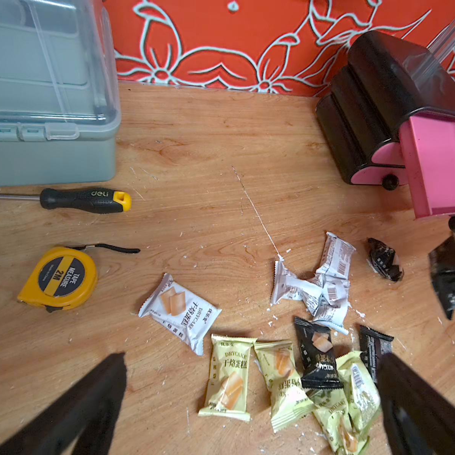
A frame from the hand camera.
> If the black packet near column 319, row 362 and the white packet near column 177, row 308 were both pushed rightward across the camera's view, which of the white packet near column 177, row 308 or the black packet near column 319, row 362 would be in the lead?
the black packet
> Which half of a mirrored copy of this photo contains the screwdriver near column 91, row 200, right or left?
right
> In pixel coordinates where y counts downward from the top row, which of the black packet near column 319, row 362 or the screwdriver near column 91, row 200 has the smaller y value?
the screwdriver
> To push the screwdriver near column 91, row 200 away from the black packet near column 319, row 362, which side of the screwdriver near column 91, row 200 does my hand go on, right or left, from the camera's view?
right
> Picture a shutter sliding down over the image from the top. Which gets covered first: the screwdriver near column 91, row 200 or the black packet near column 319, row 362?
the screwdriver
